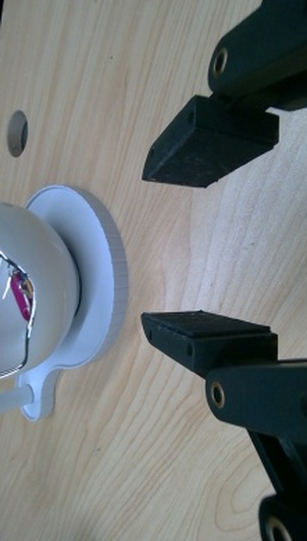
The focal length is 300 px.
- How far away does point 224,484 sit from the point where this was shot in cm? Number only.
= 19.4
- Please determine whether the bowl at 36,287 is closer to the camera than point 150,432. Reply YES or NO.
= YES
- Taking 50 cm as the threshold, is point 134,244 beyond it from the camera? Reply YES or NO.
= NO
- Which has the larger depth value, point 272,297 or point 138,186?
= point 138,186
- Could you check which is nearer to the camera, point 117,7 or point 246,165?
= point 246,165
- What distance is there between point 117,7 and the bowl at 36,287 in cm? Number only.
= 21.8
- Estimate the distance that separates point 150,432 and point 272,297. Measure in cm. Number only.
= 14.7
